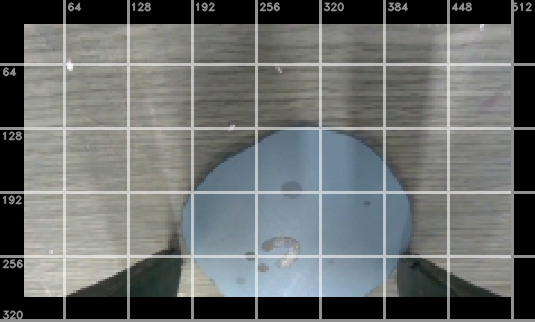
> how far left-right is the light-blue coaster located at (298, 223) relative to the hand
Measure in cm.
right: 0.5 centimetres
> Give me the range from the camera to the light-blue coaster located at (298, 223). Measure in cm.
approx. 13.7 centimetres
